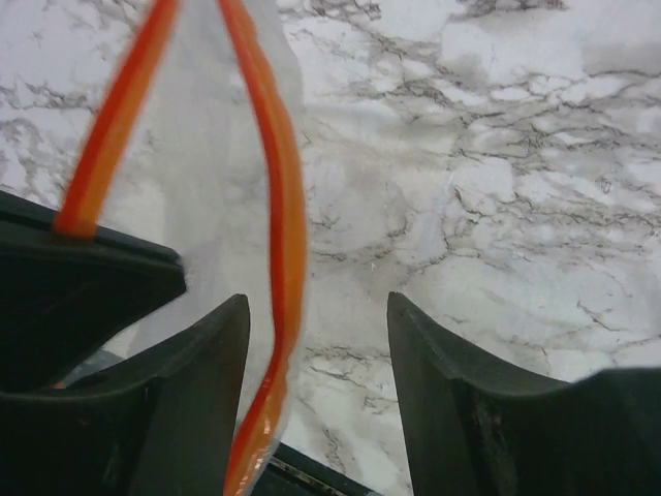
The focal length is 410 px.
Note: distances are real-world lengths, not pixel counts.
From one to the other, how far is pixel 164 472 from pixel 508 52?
0.989 ft

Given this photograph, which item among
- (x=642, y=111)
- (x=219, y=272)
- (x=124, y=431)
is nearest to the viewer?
(x=124, y=431)

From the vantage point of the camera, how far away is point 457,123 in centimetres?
28.4

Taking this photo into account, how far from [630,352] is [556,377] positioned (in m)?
0.048

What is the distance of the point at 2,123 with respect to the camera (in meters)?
0.427

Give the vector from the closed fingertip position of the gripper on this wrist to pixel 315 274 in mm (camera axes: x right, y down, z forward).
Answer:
(-8, 0, 177)

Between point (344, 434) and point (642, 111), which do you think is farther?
point (344, 434)

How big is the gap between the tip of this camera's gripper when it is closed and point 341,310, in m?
0.175

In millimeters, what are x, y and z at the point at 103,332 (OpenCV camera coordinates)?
(-77, 27, 134)

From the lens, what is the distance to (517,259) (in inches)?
10.94

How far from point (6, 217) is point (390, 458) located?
0.302 metres

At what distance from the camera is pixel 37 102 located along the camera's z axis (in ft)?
1.341

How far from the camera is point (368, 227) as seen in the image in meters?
0.310

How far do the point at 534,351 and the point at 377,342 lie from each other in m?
0.111

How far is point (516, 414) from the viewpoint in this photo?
0.045m

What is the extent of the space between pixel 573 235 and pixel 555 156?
0.053 metres

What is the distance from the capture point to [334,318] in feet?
1.063

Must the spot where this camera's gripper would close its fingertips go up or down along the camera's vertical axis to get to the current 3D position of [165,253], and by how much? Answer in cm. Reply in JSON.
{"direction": "up", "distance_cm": 1.8}

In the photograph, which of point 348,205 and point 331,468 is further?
point 331,468

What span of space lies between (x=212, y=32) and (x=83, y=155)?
27.7 centimetres

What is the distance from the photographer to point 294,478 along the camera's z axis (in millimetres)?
348

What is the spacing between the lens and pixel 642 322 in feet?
0.844

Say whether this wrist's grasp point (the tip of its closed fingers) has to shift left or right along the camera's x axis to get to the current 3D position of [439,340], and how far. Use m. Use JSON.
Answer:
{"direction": "right", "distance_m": 0.031}

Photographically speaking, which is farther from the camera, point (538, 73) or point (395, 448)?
point (395, 448)

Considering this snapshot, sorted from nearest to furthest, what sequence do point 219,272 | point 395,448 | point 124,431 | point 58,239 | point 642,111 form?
point 124,431
point 58,239
point 642,111
point 395,448
point 219,272

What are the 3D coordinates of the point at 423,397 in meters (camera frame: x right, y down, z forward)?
(0.020, 0.032, 0.088)

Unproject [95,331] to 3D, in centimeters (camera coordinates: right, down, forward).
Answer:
(-7.8, 2.6, 13.1)
